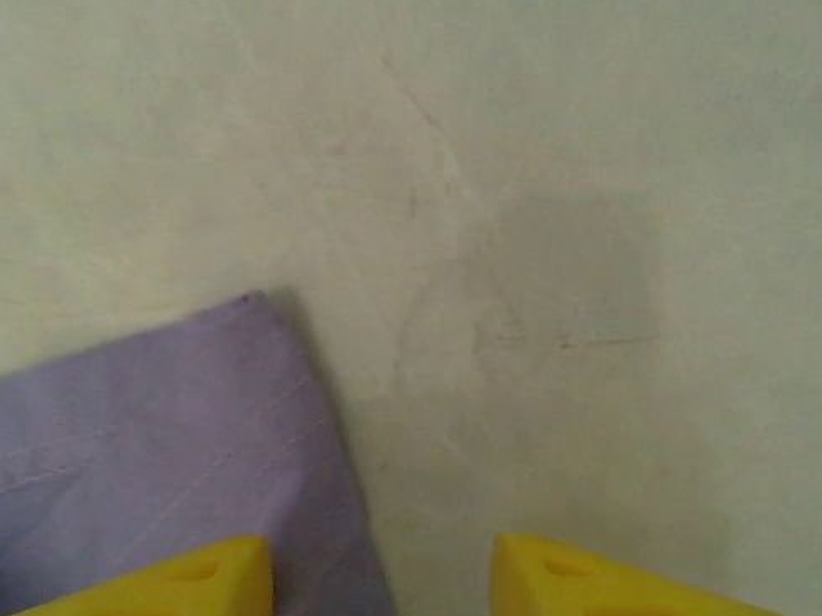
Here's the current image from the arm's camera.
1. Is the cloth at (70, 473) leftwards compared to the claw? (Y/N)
Y
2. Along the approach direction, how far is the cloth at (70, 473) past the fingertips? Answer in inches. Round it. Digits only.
1
